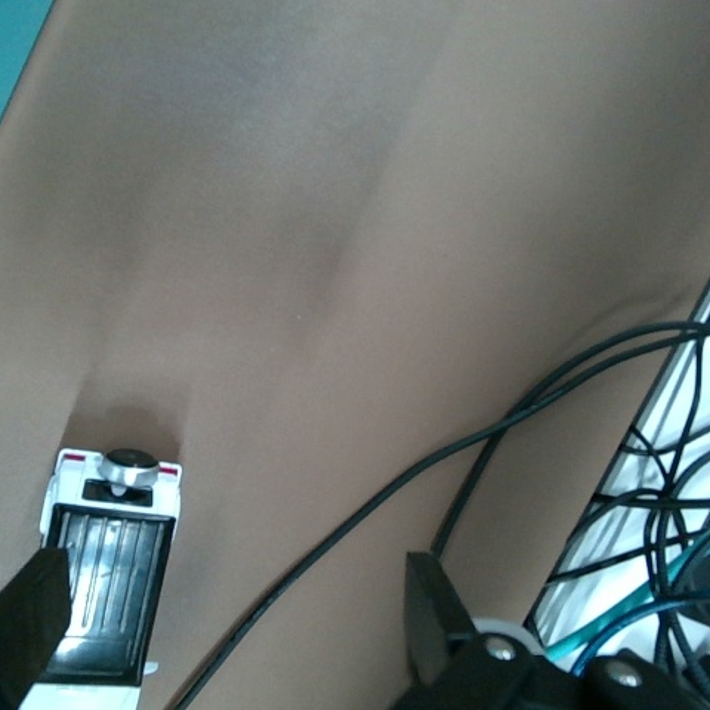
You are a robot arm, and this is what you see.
1. wrist view, fingers at the white jeep toy @ (111, 568), up or down?
Down
2. How far to the left or right of where the gripper is pointing is the white jeep toy @ (111, 568) in mm? Roughly is fine.
Left by 55 mm
3. Along the approach axis, how far is the white jeep toy @ (111, 568) ahead of the jaws in mm? Roughly is fine.
Around 57 mm
